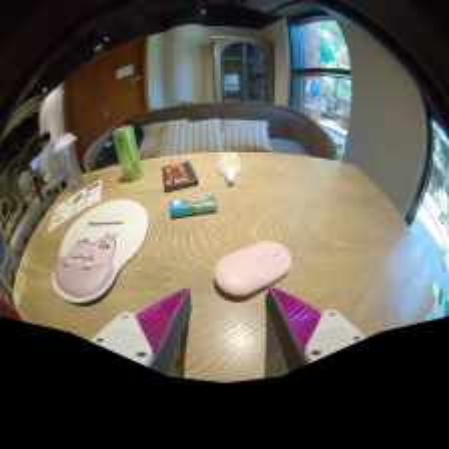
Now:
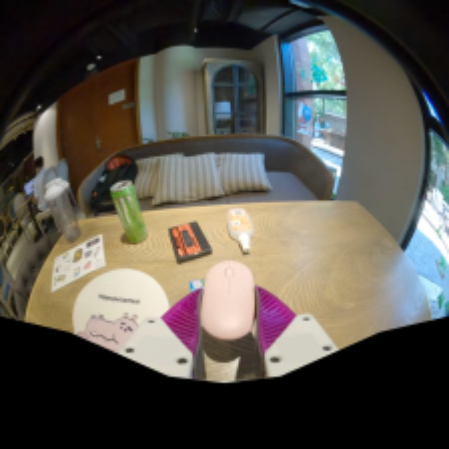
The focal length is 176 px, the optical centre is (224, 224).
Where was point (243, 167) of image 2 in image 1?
[246, 132]
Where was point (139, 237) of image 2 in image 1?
[134, 175]
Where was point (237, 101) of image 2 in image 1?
[245, 74]
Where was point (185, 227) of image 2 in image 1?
[177, 165]
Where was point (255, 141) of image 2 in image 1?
[260, 109]
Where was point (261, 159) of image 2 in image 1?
[265, 126]
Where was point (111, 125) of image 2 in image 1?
[119, 97]
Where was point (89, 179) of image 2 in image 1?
[95, 145]
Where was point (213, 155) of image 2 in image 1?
[218, 120]
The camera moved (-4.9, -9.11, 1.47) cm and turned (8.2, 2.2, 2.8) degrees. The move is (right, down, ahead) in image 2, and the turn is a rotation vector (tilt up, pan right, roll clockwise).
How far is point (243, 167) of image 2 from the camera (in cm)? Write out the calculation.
Same point in image 1: (246, 132)
Lens distortion: too large to triangulate
Estimated depth ~ 113.8 cm
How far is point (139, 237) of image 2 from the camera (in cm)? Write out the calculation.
Same point in image 1: (134, 175)
Lens distortion: too large to triangulate
Estimated depth ~ 39.6 cm
